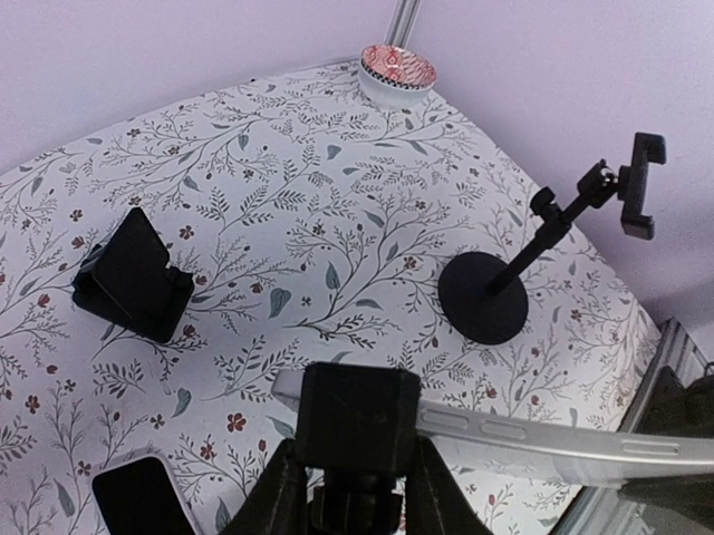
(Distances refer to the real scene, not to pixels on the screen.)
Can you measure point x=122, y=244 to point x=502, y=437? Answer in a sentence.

The real-world distance between point x=122, y=244 and point x=502, y=437 is approximately 10.8 inches.

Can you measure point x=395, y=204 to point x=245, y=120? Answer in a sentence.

The real-world distance between point x=395, y=204 and point x=245, y=120 is approximately 9.3 inches.

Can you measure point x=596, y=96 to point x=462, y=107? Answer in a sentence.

The real-world distance between point x=596, y=96 and point x=462, y=107 is approximately 10.3 inches.

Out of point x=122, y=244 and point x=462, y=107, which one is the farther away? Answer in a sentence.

Between point x=462, y=107 and point x=122, y=244, the one that lies farther from the camera is point x=462, y=107.

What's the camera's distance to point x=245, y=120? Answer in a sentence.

Along the camera's viewing axis, point x=245, y=120 is 19.0 inches out.

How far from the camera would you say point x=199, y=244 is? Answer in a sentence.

The distance from the camera to point x=199, y=244 is 14.5 inches.

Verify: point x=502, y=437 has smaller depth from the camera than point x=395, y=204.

Yes

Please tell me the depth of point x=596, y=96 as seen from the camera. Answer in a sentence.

Measured from the camera, point x=596, y=96 is 17.8 inches away.

